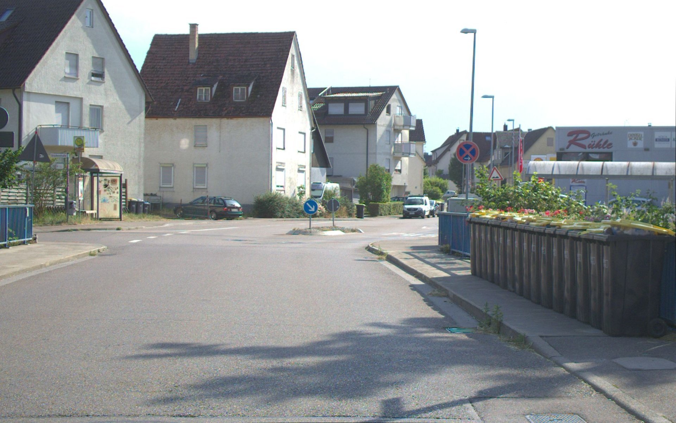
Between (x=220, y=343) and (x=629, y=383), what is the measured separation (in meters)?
4.13

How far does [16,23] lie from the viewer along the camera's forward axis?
64396mm

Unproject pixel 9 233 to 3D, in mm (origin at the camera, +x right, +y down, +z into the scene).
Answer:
(-7519, 604, 27807)

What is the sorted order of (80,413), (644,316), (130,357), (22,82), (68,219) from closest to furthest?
(80,413) → (130,357) → (644,316) → (68,219) → (22,82)

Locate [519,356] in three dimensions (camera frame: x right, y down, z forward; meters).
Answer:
(1.78, 1.43, 11.68)

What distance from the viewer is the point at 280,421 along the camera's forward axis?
327 inches

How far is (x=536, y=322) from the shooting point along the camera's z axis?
1375cm

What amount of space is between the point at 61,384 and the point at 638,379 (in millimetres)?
4764

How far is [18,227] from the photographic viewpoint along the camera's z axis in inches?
1126

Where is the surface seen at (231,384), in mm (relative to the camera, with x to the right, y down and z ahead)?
(-836, 1406, 9651)

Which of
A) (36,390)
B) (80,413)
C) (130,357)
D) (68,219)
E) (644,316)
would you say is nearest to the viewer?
(80,413)

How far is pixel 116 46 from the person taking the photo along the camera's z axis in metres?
65.5

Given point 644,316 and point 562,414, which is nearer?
point 562,414

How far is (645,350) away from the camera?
11532 millimetres

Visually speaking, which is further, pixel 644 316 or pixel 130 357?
pixel 644 316

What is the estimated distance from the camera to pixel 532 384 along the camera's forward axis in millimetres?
9924

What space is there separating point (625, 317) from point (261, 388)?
4.24 meters

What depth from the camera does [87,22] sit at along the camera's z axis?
209 ft

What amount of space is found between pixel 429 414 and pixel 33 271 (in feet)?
46.6

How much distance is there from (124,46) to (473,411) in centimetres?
5955

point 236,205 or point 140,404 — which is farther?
point 236,205

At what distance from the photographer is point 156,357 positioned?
11.2m

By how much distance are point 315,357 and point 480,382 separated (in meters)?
1.83
